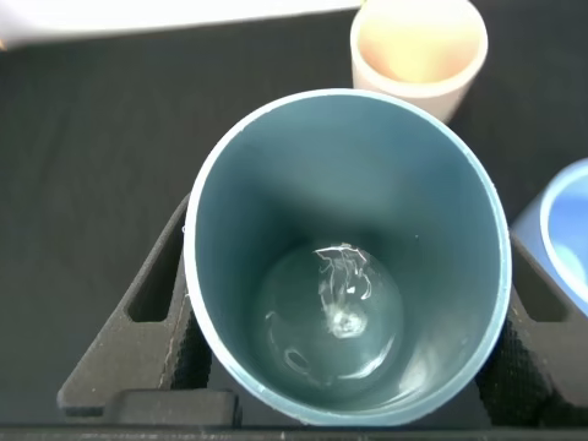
How far does the surface at x=546, y=227 sit from the surface at x=64, y=161 (cm)? Just the number.
Answer: 38.8
Which one is closer to the lens, the surface at x=546, y=227 or the surface at x=197, y=169, in this image?
Answer: surface at x=546, y=227
Which is the more distant of the surface at x=81, y=61 and the surface at x=128, y=262?
Answer: surface at x=81, y=61
Estimate how far from the lens the surface at x=64, y=161 is. (Unit: cm) Just the number.
Answer: 37.0
Determine whether the surface at x=82, y=249 is positioned farther from the camera than the surface at x=436, y=96.
Answer: Yep.
Between the surface at x=128, y=262 and the surface at x=82, y=249, what's the distance (cm)? Just the number.
Answer: 4.5
